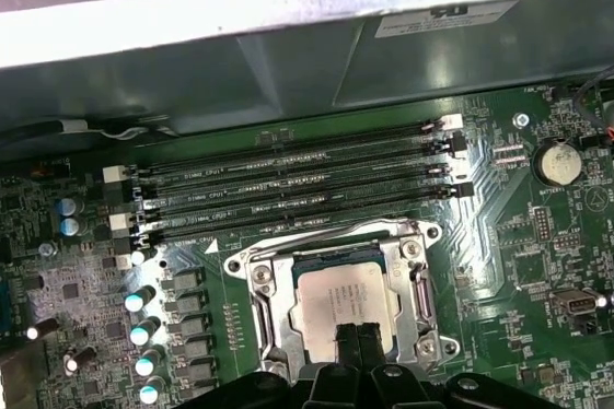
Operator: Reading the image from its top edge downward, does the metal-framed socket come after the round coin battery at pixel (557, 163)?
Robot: yes
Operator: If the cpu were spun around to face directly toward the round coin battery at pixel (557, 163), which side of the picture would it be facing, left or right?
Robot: right
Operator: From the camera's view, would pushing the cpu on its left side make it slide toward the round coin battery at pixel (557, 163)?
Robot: yes
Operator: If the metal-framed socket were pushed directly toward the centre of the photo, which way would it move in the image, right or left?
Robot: left
